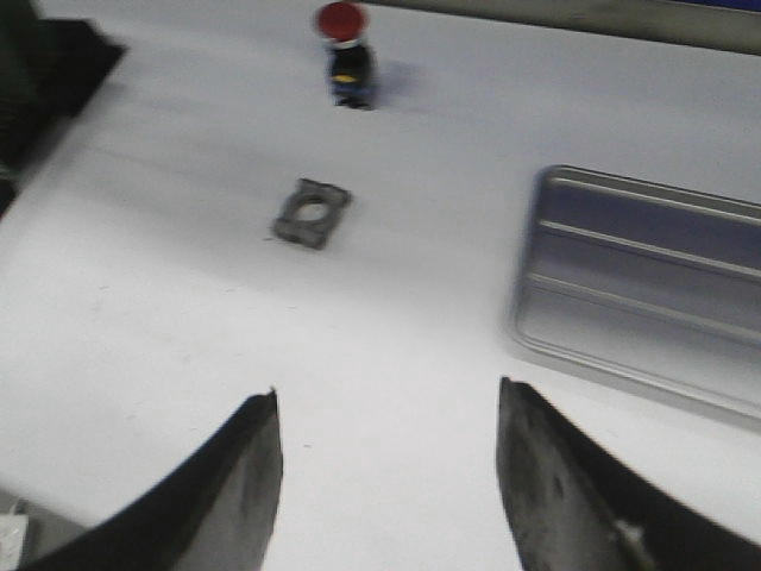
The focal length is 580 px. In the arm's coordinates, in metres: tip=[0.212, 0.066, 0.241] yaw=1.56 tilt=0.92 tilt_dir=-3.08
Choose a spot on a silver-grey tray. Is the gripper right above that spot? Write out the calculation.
Silver-grey tray: pixel (640, 284)
Where the gripper would land: (437, 564)
Gap right in the image ≈ 0.140 m
Gap up in the image ≈ 0.159 m
Image right, in the arm's axes = (cos(yaw), sin(yaw)) = (cos(1.56), sin(1.56)) = (0.011, 1.000)
Image up, in the arm's axes = (-sin(yaw), cos(yaw)) = (-1.000, 0.011)
Move = gap right * image right + gap up * image up = 0.140 * (0.011, 1.000) + 0.159 * (-1.000, 0.011) = (-0.157, 0.142) m
New position = tip + move = (0.212, 0.066) + (-0.157, 0.142) = (0.055, 0.208) m
Distance to move = sqrt((-0.157)^2 + 0.142^2) = 0.212 m
Lined up (within 0.02 m)? 0.212 >= 0.02, so no
